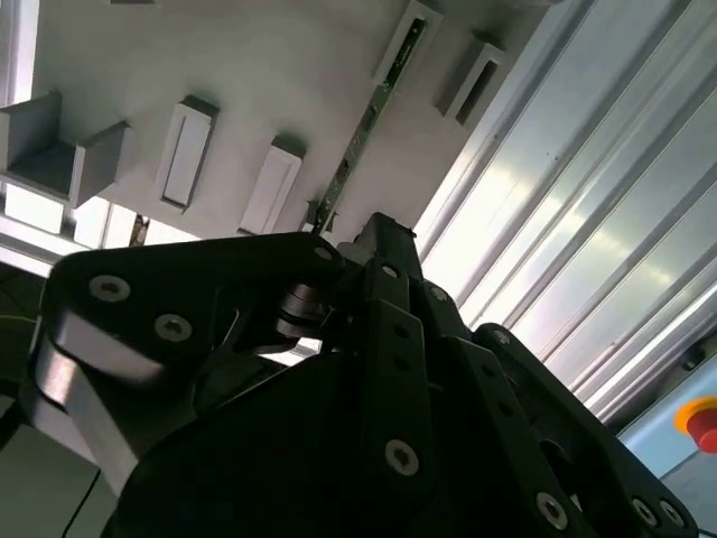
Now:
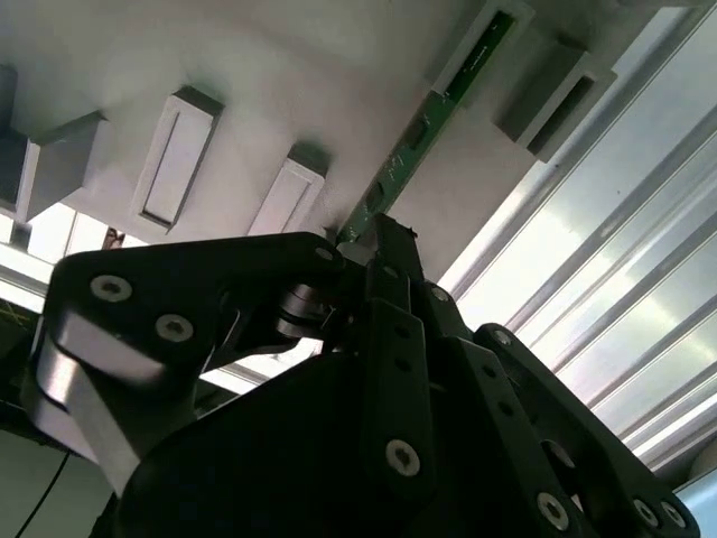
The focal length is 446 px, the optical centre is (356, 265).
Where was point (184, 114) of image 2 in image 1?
[189, 117]
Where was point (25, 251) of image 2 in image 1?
[71, 240]
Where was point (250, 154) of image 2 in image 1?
[242, 145]
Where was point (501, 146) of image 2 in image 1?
[441, 123]
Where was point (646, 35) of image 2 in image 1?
[547, 25]
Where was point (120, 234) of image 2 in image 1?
[145, 220]
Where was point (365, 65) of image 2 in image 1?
[325, 68]
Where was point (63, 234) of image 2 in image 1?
[101, 223]
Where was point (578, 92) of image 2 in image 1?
[486, 74]
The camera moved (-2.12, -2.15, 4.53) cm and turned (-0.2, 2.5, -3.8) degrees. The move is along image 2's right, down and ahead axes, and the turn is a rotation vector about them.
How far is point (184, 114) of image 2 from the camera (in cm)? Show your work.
In image 1: (189, 117)
Lens distortion: small
Without the rotation = (189, 117) rotated by (0.2, -2.5, 3.8) degrees = (177, 101)
Parallax in y = 101 - 114 = -13 px
Pixels from centre = 101 - 265 = -164 px
Depth = (focal length * move down - pixels from centre * move ahead) / parallax = (446 * (-2.15) - (-164) * 4.53) / (-13) = (-958.9 - (-742.92)) / (-13) = -215.98 / (-13) = 16.6 cm
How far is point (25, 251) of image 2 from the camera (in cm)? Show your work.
In image 1: (71, 240)
Lens distortion: small
Without the rotation = (71, 240) rotated by (0.2, -2.5, 3.8) degrees = (45, 218)
Parallax in y = 218 - 251 = -33 px
Pixels from centre = 218 - 265 = -47 px
Depth = (focal length * move down - pixels from centre * move ahead) / parallax = (446 * (-2.15) - (-47) * 4.53) / (-33) = (-958.9 - (-212.91)) / (-33) = -745.99 / (-33) = 22.6 cm
